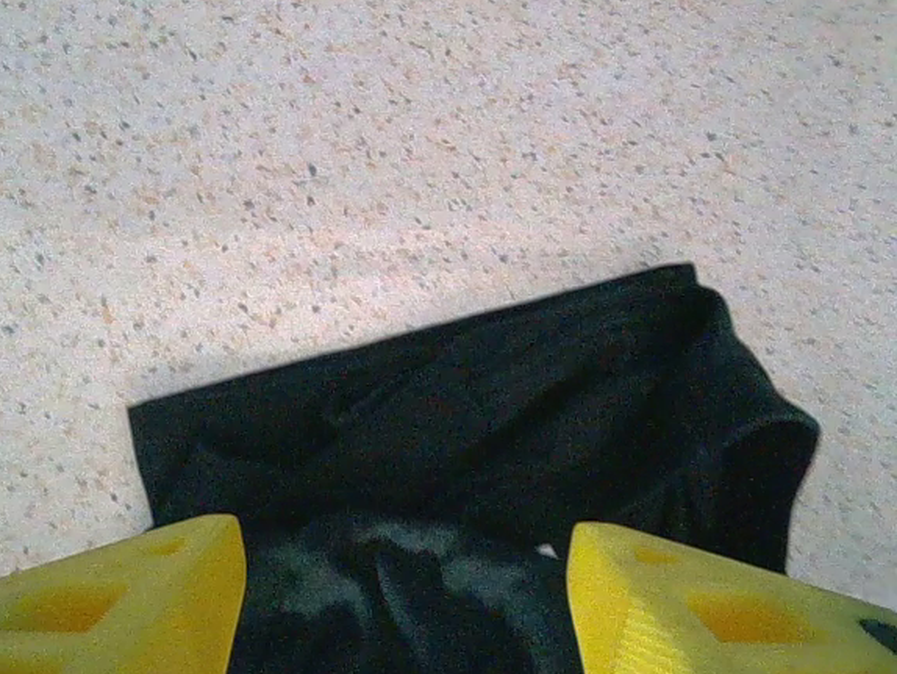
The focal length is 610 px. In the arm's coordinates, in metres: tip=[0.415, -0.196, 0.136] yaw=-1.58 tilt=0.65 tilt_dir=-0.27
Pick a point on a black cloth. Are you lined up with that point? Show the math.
Black cloth: at (394, 474)
Going straight down, the gripper lands at: (345, 486)
Gap right in the picture ≈ 0.015 m
Gap up in the picture ≈ 0.004 m
Picture right, in the arm's axes = (cos(yaw), sin(yaw)) = (cos(-1.58), sin(-1.58)) = (-0.009, -1.000)
Picture up, in the arm's axes = (-sin(yaw), cos(yaw)) = (1.000, -0.009)
Move = gap right * picture right + gap up * picture up = 0.015 * (-0.009, -1.000) + 0.004 * (1.000, -0.009) = (0.004, -0.015) m
Goal = tip + move = (0.415, -0.196) + (0.004, -0.015) = (0.419, -0.211) m
Distance to move = sqrt(0.004^2 + (-0.015)^2) = 0.016 m
Lined up (within 0.02 m)? 0.016 < 0.02, so yes
